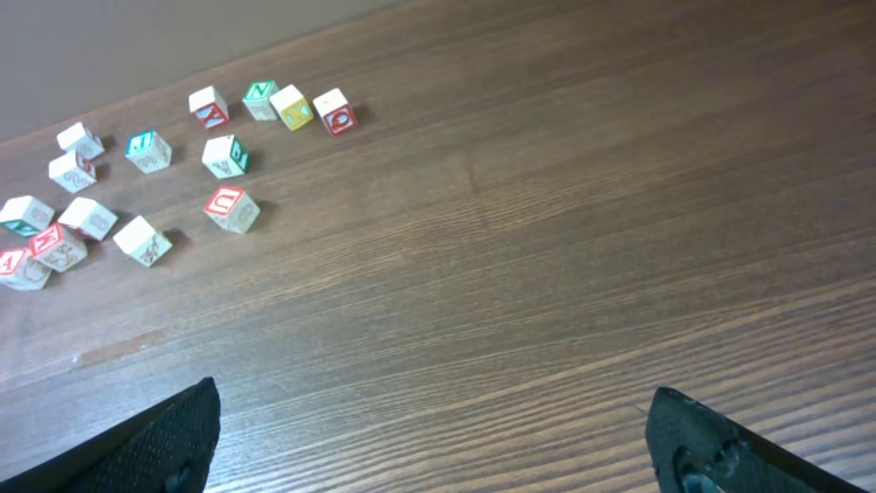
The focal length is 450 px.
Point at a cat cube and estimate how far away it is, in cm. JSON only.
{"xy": [141, 241], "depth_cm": 40.1}
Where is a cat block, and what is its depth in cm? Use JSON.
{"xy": [233, 211], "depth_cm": 39.9}
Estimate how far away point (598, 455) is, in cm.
26.7
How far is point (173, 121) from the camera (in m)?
0.538
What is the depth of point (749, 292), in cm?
29.8
